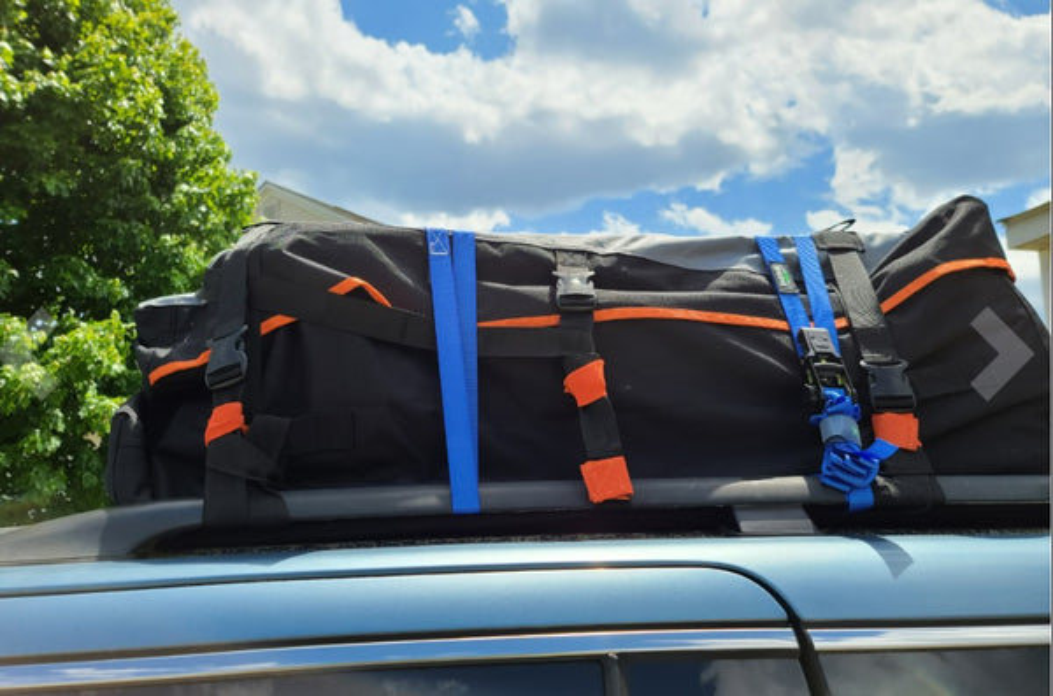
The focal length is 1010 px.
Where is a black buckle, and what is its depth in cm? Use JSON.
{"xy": [822, 365], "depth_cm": 117.8}
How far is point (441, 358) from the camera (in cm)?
114.8
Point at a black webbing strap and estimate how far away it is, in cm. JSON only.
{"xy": [408, 323], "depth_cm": 116.4}
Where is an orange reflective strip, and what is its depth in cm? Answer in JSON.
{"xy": [648, 314], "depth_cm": 120.9}
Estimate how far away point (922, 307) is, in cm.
127.1
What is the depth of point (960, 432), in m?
1.254
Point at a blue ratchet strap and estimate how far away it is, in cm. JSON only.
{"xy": [458, 360], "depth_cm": 114.9}
